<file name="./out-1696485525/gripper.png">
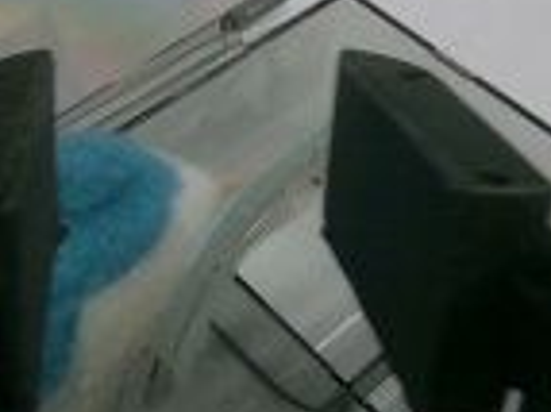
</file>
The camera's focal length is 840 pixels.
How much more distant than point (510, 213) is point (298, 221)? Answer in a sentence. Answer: Behind point (510, 213), at a greater camera distance, sits point (298, 221), by 12 cm.
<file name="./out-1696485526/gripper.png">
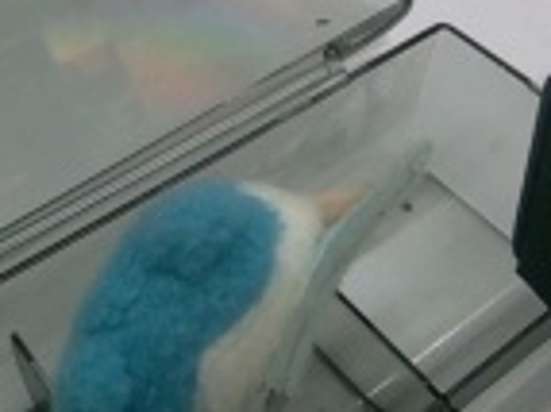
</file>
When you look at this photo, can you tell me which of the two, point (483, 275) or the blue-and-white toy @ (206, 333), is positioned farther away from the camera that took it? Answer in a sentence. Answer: Of point (483, 275) and the blue-and-white toy @ (206, 333), the one farther from the camera is point (483, 275).
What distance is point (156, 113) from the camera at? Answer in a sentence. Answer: The camera sees point (156, 113) at a depth of 23 cm.
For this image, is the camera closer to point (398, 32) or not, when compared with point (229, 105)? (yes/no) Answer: no
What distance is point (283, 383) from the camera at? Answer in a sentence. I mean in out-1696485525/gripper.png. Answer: Measured from the camera, point (283, 383) is 17 cm away.
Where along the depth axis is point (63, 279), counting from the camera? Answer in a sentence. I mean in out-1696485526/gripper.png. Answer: Point (63, 279) appears at a camera distance of 16 cm.
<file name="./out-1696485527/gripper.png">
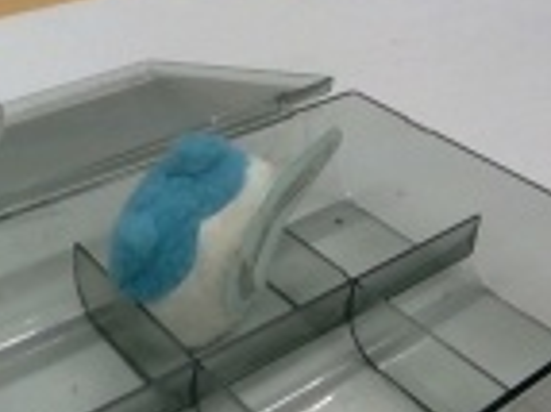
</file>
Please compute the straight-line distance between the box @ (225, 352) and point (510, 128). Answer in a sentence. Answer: In the real scene, the box @ (225, 352) and point (510, 128) are separated by 22 cm, point to point.
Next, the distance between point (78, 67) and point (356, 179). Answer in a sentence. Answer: The distance from point (78, 67) to point (356, 179) is 17 cm.
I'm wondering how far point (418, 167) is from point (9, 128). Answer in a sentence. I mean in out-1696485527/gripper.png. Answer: The Euclidean distance from point (9, 128) to point (418, 167) measures 17 cm.
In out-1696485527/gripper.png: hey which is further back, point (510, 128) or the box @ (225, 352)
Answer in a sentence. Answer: Of point (510, 128) and the box @ (225, 352), the more distant from the viewpoint is point (510, 128).
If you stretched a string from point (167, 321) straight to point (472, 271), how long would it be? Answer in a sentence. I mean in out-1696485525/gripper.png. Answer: The real-world distance between point (167, 321) and point (472, 271) is approximately 6 cm.
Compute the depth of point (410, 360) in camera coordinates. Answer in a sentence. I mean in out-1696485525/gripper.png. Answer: The distance from the camera to point (410, 360) is 9 cm.
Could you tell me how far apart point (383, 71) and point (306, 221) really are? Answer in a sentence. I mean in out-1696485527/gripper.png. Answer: The estimated distance from point (306, 221) to point (383, 71) is 15 cm.
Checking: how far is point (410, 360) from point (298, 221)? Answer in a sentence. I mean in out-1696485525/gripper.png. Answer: The distance from point (410, 360) to point (298, 221) is 12 cm.
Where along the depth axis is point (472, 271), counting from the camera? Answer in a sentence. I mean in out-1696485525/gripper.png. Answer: The range from the camera to point (472, 271) is 8 cm.
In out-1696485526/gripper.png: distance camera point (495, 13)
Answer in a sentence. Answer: From where the picture was taken, point (495, 13) is about 28 cm away.
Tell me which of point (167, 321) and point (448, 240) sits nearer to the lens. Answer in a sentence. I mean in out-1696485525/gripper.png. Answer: Between point (167, 321) and point (448, 240), the one closer to the camera is point (448, 240).
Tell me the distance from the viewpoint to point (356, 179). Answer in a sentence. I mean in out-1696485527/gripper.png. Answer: From the look of it, point (356, 179) is 32 cm from the camera.
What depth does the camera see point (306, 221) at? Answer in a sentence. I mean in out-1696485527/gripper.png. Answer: The depth of point (306, 221) is 32 cm.
